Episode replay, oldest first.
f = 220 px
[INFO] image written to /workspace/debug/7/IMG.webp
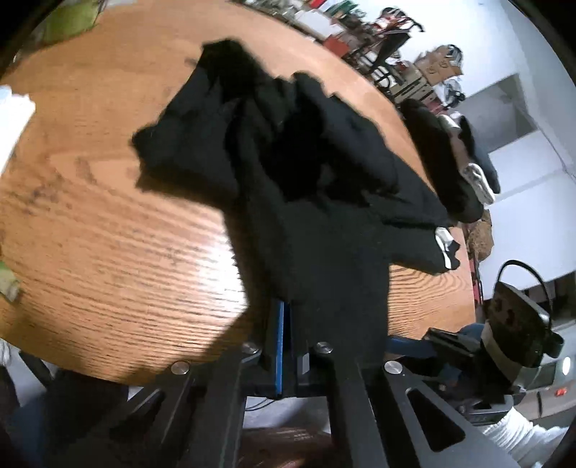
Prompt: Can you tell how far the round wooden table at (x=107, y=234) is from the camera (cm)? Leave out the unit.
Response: 9.5

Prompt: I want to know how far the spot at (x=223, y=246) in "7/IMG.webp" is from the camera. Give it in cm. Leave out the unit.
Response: 13.5

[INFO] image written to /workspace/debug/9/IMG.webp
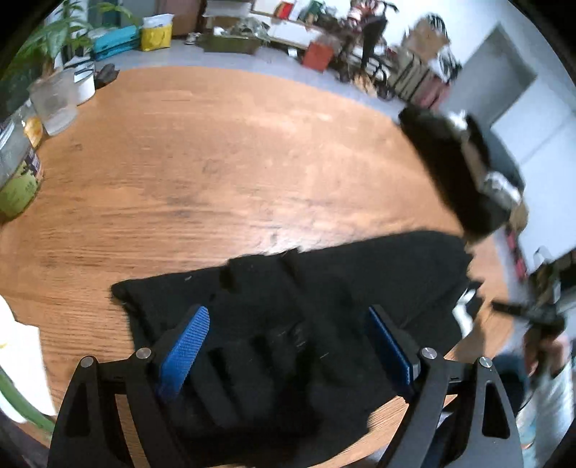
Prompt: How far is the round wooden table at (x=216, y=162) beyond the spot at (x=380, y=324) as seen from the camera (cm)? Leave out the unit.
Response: 16.7

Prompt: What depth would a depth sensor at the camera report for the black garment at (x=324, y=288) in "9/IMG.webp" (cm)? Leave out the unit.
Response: 20.4

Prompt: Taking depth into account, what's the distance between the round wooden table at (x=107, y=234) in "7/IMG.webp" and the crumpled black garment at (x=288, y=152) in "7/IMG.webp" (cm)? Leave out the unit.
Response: 13.2

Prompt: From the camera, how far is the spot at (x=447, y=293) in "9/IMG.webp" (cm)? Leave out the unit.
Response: 26.8

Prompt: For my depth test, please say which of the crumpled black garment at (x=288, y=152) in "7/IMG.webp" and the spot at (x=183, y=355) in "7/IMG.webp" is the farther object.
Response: crumpled black garment at (x=288, y=152) in "7/IMG.webp"

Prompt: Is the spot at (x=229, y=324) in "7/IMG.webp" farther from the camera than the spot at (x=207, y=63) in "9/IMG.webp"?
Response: no

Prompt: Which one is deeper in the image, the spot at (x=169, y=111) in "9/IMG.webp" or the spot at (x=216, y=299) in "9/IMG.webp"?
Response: spot at (x=169, y=111) in "9/IMG.webp"

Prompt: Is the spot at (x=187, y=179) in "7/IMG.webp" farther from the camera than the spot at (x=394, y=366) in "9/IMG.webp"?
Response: yes

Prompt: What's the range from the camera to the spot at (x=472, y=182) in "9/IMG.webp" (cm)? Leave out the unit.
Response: 37.1

